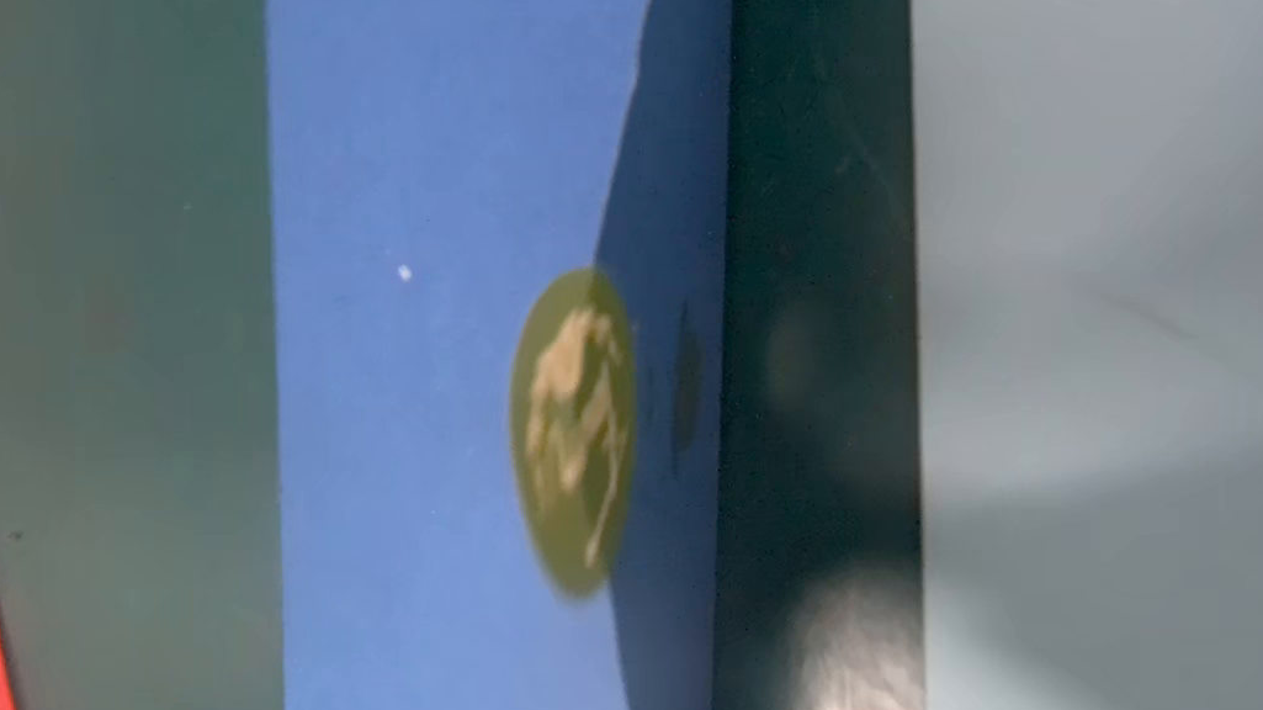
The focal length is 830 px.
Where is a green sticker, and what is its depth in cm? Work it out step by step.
Pixel: (576, 359)
Edge pixels: (510, 432), (633, 432)
Size in pixels = 633 − 510 = 123 px
True size ≈ 1.3 cm
Depth = focal length × true size ÷ size in pixels = 830 × 1.3 ÷ 123 = 8.8 cm
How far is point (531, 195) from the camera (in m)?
0.149
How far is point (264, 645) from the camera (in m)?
0.200
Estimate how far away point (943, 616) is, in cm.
11.7
